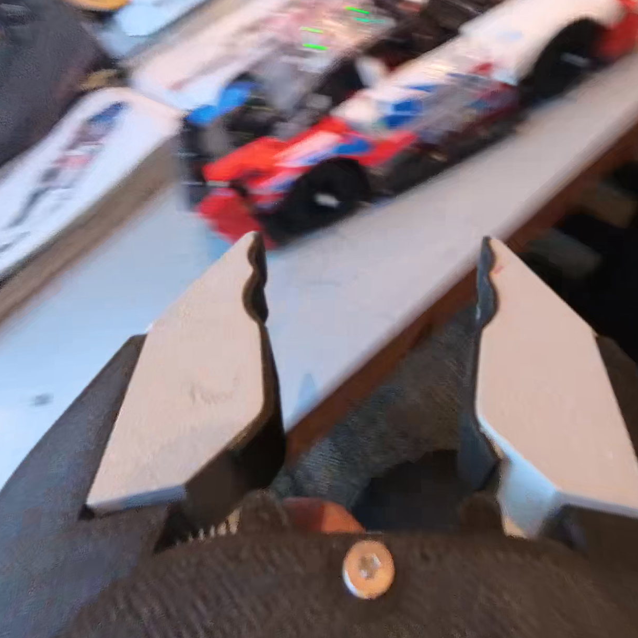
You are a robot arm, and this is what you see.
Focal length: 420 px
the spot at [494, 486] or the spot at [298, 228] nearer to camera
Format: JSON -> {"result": "spot at [494, 486]"}
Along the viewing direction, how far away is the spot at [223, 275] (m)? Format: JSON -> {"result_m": 0.112}
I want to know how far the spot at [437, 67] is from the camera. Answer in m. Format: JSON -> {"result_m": 0.210}
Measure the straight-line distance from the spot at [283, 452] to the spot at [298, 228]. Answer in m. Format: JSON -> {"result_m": 0.185}
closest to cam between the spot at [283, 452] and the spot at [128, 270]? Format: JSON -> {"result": "spot at [283, 452]"}
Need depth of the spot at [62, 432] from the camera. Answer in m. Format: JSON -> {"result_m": 0.078}
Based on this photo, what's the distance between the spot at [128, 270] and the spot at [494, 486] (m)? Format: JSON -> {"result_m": 0.302}
